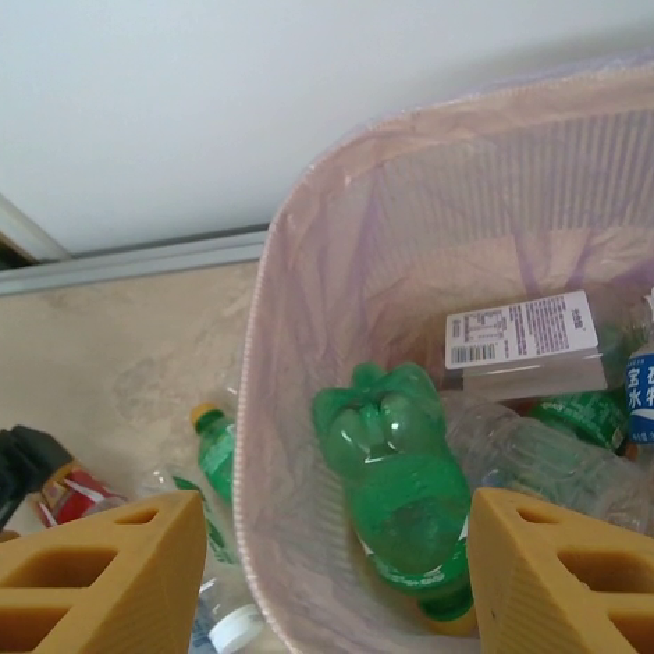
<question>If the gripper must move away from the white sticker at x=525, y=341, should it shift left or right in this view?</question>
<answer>left</answer>
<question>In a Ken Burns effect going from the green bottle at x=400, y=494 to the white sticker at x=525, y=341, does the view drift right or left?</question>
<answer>right</answer>
